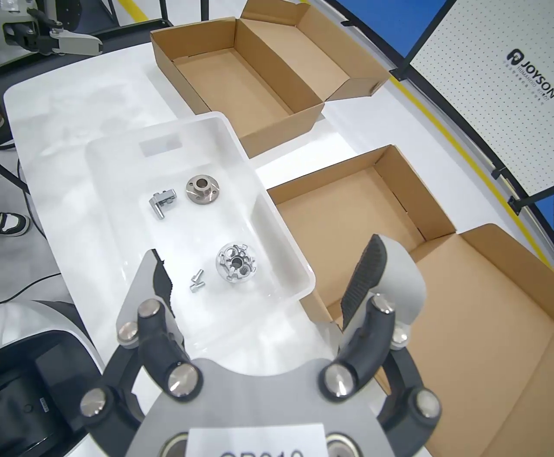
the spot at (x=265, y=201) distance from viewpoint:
28.1 centimetres
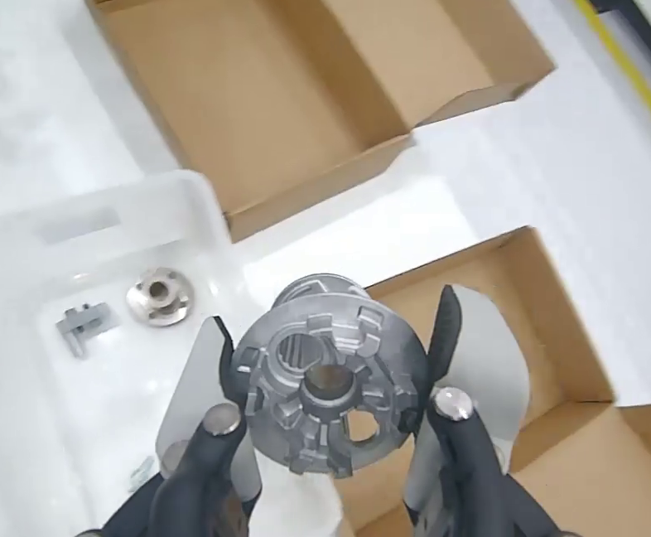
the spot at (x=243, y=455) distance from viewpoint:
8.6 centimetres
